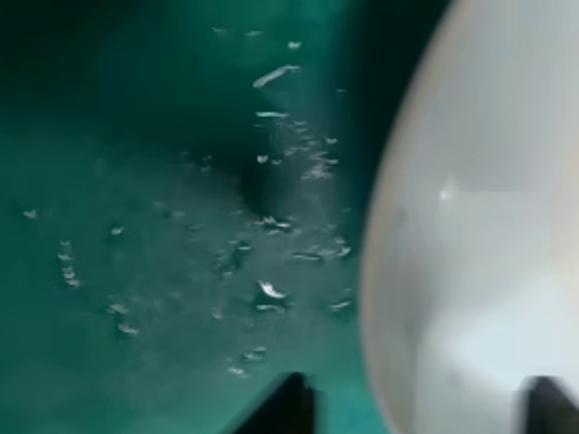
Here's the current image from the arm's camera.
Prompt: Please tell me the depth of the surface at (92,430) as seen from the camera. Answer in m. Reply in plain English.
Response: Close to 0.138 m.

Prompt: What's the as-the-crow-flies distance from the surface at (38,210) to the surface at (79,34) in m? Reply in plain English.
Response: About 0.028 m.

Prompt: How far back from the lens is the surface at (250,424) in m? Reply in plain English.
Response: Its depth is about 0.080 m.

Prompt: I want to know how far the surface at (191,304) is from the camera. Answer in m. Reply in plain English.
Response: Roughly 0.119 m from the viewpoint.

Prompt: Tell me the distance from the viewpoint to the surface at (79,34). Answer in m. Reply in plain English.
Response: Maybe 0.089 m.

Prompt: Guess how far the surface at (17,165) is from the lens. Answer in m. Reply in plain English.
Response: Around 0.100 m.

